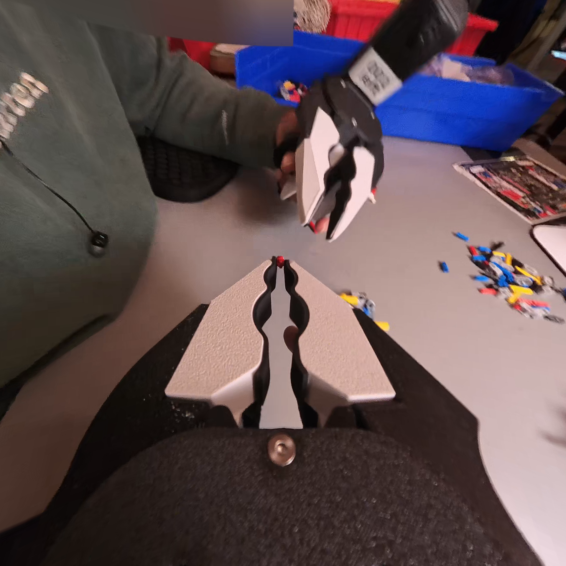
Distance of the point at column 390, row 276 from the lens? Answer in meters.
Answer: The point at column 390, row 276 sits about 0.269 metres away.
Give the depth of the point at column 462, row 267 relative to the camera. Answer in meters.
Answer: It's roughly 0.285 metres from the lens.
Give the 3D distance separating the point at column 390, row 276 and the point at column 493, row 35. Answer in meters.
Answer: It's about 3.840 metres.
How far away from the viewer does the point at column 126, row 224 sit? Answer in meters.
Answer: Somewhere near 0.244 metres.
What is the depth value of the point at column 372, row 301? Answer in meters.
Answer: Around 0.243 metres.
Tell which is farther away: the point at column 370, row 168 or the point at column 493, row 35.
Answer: The point at column 493, row 35 is deeper.
